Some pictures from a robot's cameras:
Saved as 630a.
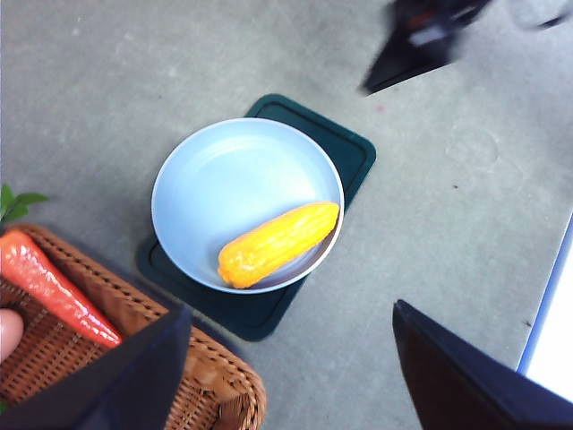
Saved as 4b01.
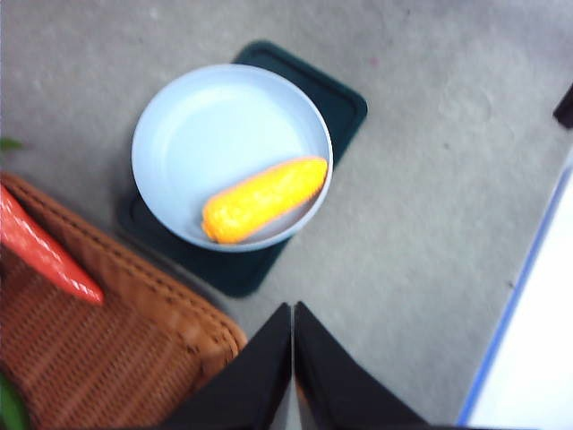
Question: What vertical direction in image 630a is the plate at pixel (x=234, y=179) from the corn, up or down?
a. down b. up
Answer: b

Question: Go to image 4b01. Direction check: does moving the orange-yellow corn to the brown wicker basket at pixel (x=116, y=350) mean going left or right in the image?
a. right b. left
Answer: b

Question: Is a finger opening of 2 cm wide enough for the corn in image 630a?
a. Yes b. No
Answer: b

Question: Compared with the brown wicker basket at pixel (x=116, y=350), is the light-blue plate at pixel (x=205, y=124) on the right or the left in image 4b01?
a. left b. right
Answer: b

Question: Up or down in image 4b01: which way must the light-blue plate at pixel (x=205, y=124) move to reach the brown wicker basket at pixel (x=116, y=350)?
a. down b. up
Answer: a

